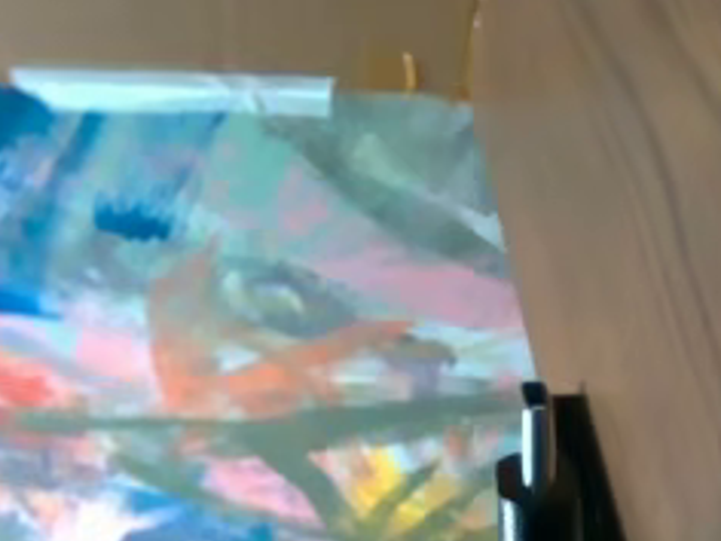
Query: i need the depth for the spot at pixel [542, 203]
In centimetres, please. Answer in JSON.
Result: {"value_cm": 57.2}
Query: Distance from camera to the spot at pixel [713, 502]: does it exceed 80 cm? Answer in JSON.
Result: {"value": false}
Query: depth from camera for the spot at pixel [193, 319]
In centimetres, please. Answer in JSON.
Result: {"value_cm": 99.6}
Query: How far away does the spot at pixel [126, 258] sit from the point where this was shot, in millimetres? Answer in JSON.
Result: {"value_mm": 933}
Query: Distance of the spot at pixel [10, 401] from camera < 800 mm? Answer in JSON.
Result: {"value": false}
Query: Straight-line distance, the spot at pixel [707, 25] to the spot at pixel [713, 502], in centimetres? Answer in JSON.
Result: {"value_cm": 17.4}
